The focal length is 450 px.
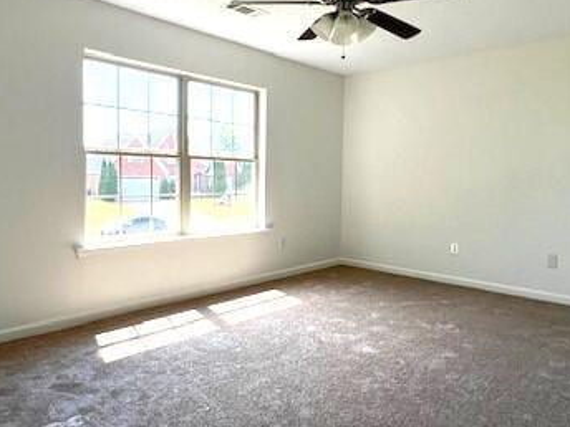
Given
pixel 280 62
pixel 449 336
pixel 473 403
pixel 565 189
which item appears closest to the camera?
pixel 473 403

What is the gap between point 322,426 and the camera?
2.22 metres

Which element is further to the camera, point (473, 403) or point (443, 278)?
point (443, 278)

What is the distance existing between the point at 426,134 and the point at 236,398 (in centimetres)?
371

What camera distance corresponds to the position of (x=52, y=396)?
257cm

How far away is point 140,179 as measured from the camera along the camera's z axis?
13.4 ft

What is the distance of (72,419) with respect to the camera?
2.34 meters

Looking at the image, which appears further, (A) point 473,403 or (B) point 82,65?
(B) point 82,65

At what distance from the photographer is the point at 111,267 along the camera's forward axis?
387cm

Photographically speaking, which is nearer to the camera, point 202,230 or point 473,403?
point 473,403

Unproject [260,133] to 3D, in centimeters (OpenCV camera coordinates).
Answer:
(-25, -90, 498)

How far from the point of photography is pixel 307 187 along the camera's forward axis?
5487mm

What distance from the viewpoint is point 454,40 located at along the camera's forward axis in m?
4.22

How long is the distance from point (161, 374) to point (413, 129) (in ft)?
12.5

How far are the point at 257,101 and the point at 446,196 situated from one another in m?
2.35

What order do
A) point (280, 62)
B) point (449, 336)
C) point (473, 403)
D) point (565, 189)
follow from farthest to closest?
1. point (280, 62)
2. point (565, 189)
3. point (449, 336)
4. point (473, 403)

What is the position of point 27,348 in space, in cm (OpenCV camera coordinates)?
(-172, 90, 323)

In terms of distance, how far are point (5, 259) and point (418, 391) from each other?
9.48 ft

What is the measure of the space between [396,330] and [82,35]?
3348 mm

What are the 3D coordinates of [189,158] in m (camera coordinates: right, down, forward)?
(-0.89, -0.55, 4.38)

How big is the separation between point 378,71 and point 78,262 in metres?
3.94

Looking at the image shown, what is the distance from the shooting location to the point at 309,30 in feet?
10.1

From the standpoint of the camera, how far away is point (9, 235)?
333 centimetres
